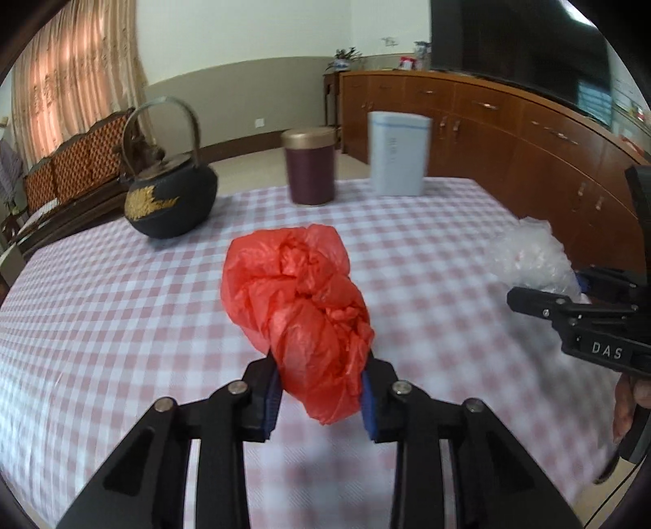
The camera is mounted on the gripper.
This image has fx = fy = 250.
the red bag at (297, 301)-the table at (122, 285) closer to camera: The red bag
direct distance the spot at (422, 358)–the spot at (428, 214): 8.8 inches
the spot at (355, 152) z distance from camera: 72.7 inches
the spot at (290, 217) depth (from camera): 12.5 inches
the spot at (428, 214) depth value: 12.3 inches
d(the spot at (487, 357), the table at (122, 285)): 15.3 inches
the spot at (422, 358) depth (from camera): 6.5 inches
closest between the spot at (418, 200) and the spot at (487, 357): The spot at (487, 357)
